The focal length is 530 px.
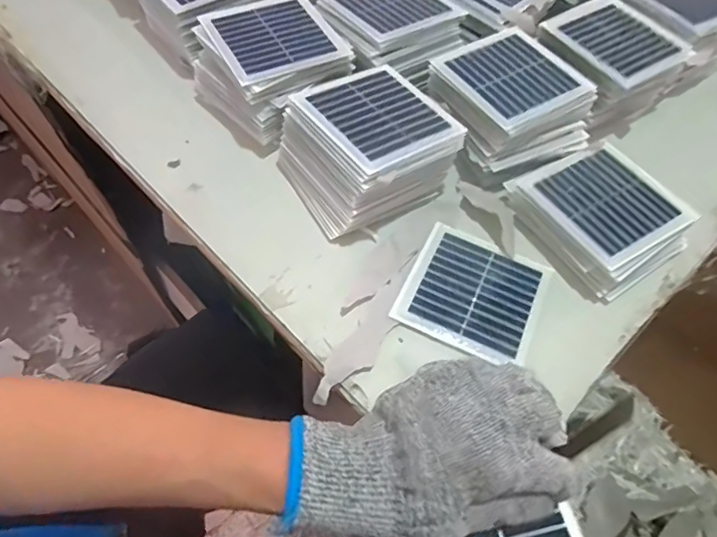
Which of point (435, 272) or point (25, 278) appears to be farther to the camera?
point (25, 278)

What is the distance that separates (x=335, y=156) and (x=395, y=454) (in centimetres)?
20.0

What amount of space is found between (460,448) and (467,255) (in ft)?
0.564

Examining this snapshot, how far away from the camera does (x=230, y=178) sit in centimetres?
42.8

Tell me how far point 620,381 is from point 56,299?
122.9cm

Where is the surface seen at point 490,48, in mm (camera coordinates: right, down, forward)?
(110, -183, 444)

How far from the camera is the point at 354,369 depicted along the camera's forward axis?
1.108ft

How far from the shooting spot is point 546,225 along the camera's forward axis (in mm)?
399

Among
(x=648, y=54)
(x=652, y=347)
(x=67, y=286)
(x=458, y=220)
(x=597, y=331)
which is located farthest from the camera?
(x=67, y=286)

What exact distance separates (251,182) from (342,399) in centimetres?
19.5

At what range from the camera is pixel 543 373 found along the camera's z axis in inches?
13.83

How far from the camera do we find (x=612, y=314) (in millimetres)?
385

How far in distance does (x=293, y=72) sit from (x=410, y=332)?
221 mm

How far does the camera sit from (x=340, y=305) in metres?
0.368

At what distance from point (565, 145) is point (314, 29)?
0.227m

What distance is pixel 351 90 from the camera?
0.403 meters

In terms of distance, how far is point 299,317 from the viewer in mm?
362

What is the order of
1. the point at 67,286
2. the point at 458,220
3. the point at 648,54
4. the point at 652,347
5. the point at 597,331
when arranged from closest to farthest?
1. the point at 597,331
2. the point at 458,220
3. the point at 648,54
4. the point at 652,347
5. the point at 67,286

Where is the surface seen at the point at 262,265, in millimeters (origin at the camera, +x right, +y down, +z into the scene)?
(-71, -2, 386)

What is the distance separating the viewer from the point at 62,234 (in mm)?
1313

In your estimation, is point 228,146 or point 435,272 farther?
point 228,146

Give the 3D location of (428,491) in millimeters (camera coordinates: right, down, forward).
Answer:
(34, 108, 255)

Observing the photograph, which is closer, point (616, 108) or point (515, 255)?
point (515, 255)
